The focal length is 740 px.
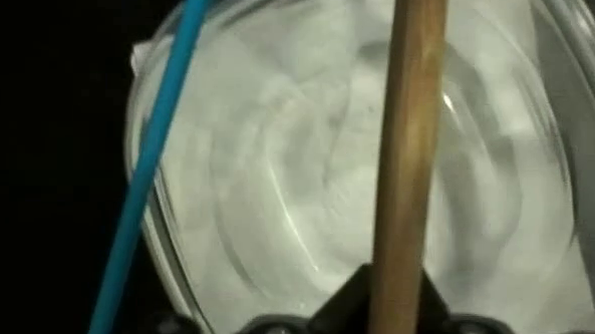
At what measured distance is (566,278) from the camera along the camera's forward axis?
1.025 ft

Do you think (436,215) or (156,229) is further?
(436,215)

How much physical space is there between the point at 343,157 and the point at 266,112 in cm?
3.9

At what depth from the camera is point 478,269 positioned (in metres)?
0.320

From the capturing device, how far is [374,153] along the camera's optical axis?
1.049 feet

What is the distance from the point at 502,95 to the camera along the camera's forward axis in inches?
12.21

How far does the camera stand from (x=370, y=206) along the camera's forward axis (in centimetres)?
32.3

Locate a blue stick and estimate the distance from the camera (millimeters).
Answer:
(168, 105), 228 millimeters

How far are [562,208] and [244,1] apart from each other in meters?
0.159

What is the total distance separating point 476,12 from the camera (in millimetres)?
305

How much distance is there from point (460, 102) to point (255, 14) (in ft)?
0.304

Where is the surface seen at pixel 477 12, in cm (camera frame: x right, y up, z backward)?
(7.0, 6.1, -30.5)

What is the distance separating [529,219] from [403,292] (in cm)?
19.9

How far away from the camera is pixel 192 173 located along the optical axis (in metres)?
0.331

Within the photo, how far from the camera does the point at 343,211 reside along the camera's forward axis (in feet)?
1.066

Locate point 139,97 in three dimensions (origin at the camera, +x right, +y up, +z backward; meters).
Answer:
(-0.054, 0.023, -0.249)
